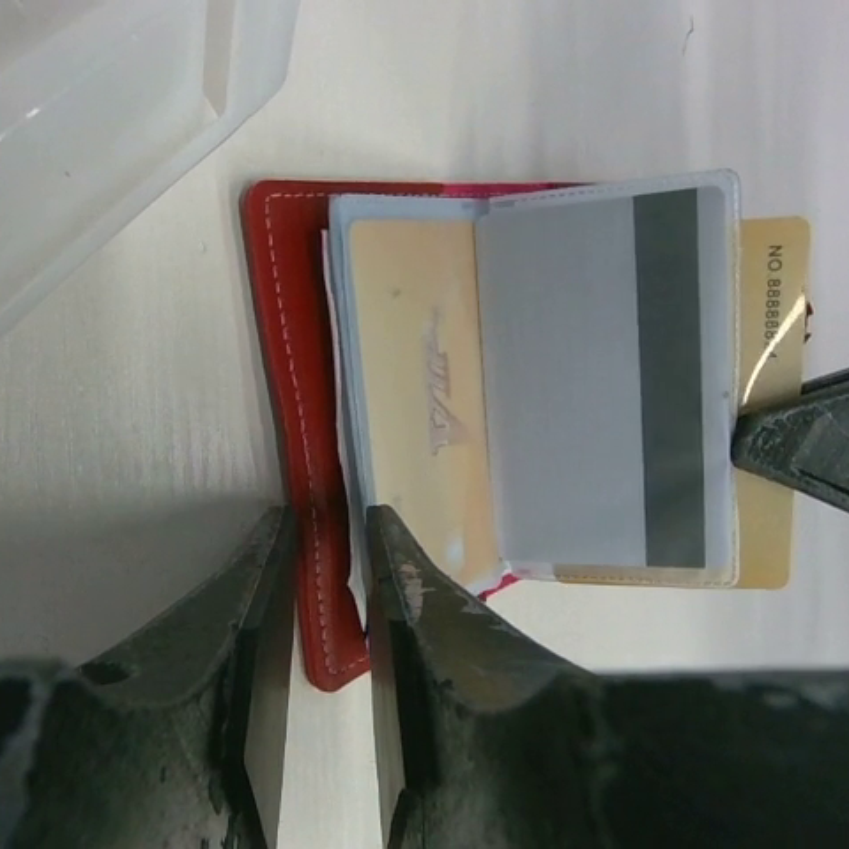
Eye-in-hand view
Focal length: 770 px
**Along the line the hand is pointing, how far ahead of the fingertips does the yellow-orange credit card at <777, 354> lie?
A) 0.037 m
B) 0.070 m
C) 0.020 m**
A)

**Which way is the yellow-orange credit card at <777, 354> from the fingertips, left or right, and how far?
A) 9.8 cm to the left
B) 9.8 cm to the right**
B)

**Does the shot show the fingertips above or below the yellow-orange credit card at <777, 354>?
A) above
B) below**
B)

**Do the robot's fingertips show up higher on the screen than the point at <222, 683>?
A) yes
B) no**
A)

